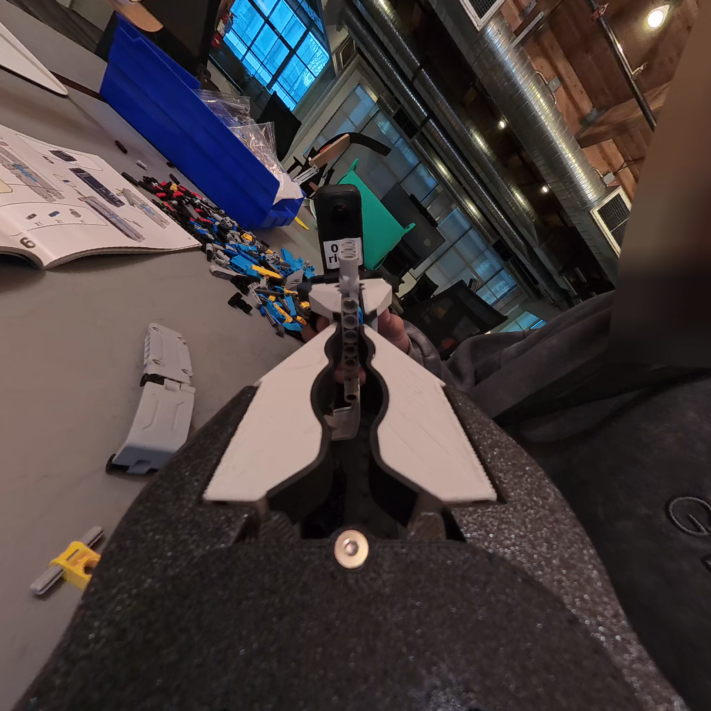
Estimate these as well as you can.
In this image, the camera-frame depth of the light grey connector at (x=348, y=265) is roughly 0.118 m.
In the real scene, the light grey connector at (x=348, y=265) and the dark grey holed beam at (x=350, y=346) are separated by 0.035 m, point to point.
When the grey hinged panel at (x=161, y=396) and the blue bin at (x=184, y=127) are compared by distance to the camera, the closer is the grey hinged panel.
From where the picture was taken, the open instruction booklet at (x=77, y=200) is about 0.230 m away.
